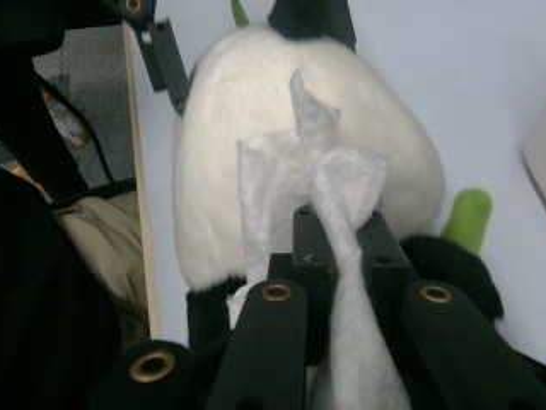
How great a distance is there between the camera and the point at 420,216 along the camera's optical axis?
0.149 meters

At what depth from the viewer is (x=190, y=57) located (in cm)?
37.1

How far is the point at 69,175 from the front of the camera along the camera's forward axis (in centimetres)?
56.8

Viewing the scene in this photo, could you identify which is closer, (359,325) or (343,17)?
(359,325)

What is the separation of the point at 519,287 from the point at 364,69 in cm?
18.2

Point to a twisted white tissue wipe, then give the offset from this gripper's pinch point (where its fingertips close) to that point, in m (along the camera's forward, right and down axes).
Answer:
(336, 187), offset (-0.009, 0.002, -0.012)

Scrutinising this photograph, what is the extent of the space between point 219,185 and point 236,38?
0.189 feet

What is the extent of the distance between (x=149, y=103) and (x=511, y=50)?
1.101 ft

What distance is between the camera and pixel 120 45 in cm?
147.6

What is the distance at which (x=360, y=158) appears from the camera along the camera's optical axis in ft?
0.342

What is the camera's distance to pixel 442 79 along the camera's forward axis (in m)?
0.317

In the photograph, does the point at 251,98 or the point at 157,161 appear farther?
the point at 157,161

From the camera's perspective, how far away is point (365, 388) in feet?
0.210

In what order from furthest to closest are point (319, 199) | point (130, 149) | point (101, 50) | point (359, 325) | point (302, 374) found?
1. point (101, 50)
2. point (130, 149)
3. point (319, 199)
4. point (359, 325)
5. point (302, 374)

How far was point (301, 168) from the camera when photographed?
0.388 feet

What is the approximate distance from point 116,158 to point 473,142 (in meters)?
1.142

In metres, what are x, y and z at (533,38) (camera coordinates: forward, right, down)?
(0.326, 0.241, -0.155)

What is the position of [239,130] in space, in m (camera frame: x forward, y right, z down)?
(0.137, -0.012, -0.027)
